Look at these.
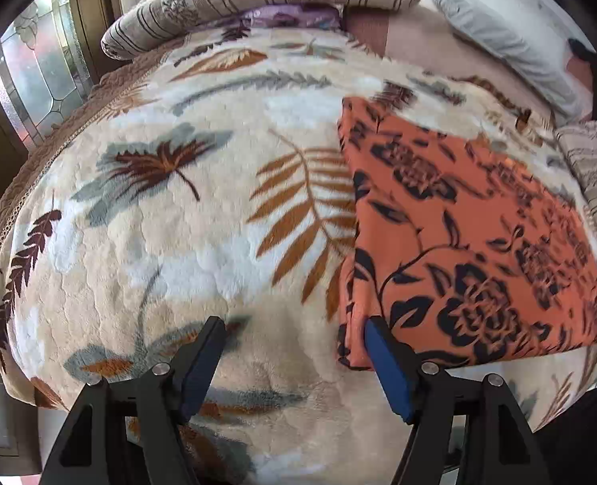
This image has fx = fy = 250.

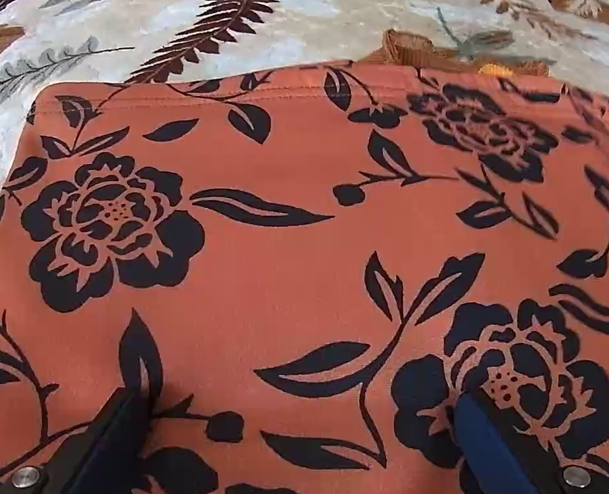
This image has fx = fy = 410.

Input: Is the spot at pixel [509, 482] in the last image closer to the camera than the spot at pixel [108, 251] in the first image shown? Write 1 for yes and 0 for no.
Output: 1
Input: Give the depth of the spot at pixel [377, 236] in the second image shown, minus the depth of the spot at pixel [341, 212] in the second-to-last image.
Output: -3.5 centimetres
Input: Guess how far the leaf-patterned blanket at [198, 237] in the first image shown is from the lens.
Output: about 15.1 centimetres
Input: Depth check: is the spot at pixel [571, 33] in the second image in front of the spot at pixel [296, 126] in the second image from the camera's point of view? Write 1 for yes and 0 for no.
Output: 0
